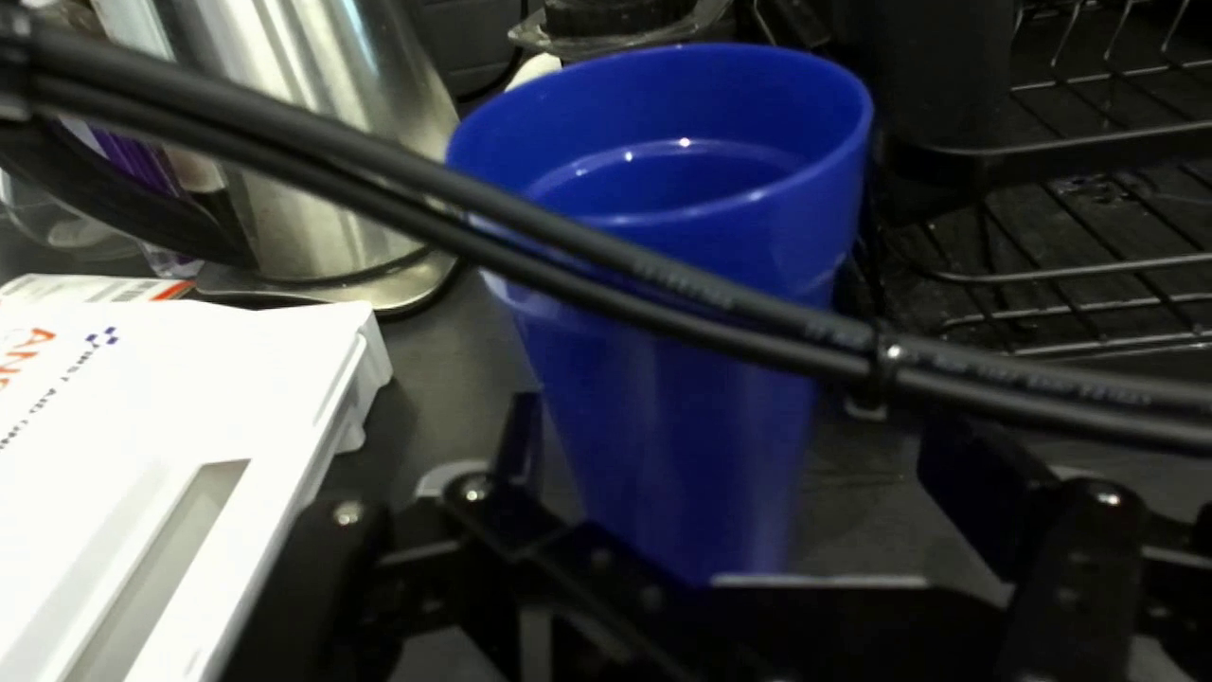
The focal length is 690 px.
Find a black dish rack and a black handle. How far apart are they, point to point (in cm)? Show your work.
Black dish rack: pixel (1049, 266), depth ≈ 28.5 cm
Black handle: pixel (48, 157), depth ≈ 29.1 cm
Difference across the image ≈ 41.8 cm
Depth difference = 29.1 - 28.5 = 0.6 cm
Total distance = √(difference across the image² + depth difference²) = √(41.8² + 0.6²) = 41.8 cm
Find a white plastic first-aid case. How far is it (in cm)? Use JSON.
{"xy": [166, 457], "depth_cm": 21.9}
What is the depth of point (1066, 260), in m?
0.287
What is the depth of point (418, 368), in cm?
32.8
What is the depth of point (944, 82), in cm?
21.7
